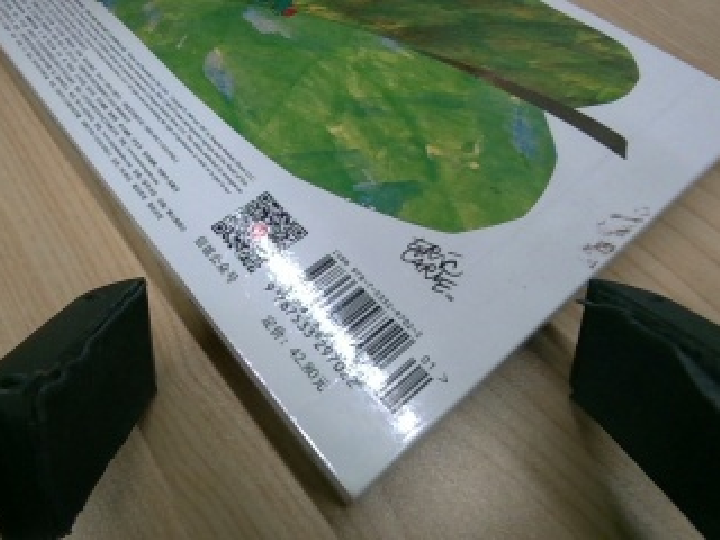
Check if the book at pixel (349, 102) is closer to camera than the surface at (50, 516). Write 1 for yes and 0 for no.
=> 0
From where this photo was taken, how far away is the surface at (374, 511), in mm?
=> 91 mm
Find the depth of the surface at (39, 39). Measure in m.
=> 0.137 m
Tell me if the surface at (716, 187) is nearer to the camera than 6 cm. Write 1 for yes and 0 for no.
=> 0
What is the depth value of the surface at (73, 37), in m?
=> 0.136 m
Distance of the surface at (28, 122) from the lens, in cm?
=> 12.9 cm
